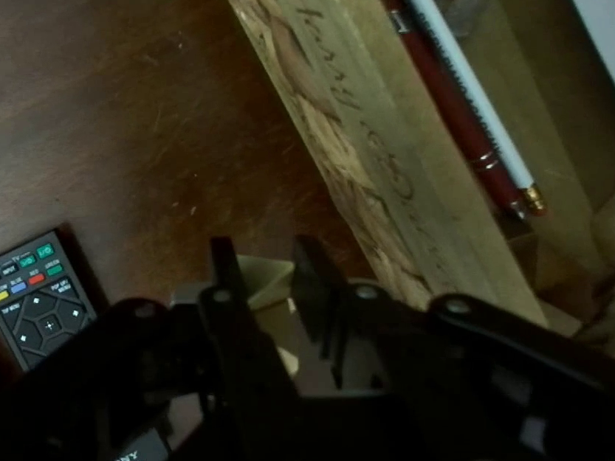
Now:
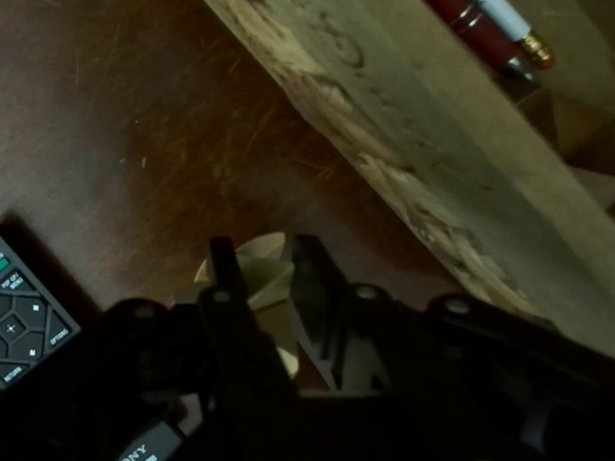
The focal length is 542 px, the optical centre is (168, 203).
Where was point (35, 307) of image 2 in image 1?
[74, 312]
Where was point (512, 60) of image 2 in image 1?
[513, 203]
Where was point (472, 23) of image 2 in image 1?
[488, 167]
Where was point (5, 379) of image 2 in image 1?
[32, 368]
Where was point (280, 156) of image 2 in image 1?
[307, 232]
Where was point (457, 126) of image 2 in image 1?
[474, 267]
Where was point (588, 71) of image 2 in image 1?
[571, 226]
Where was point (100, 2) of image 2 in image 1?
[191, 70]
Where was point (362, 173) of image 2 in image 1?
[372, 264]
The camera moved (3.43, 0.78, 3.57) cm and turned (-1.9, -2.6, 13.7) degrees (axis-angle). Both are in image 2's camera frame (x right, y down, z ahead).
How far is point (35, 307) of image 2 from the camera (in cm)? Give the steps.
Match in image 1: (74, 312)
Lens distortion: small
Without the rotation = (74, 312) rotated by (1.9, 2.6, -13.7) degrees = (125, 309)
Disparity in x = 125 − 35 = 90 px
Pixels from centre = 125 − 168 = -43 px
Depth = (focal length × move right − pixels from centre × move ahead) ÷ disparity = (542 × 3.43 − (-43) × 3.57) ÷ 90 = (1859.06 − (-153.51)) ÷ 90 = 2012.57 ÷ 90 = 22.4 cm
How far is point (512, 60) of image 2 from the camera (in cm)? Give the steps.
Match in image 1: (513, 203)
Lens distortion: small
Without the rotation = (513, 203) rotated by (1.9, 2.6, -13.7) degrees = (537, 97)
Disparity in y = 97 − 60 = 37 px
Pixels from centre = 97 − 203 = -106 px
Depth = (focal length × move down − pixels from centre × move ahead) ÷ disparity = (542 × 0.78 − (-106) × 3.57) ÷ 37 = (422.76 − (-378.42)) ÷ 37 = 801.18 ÷ 37 = 21.7 cm
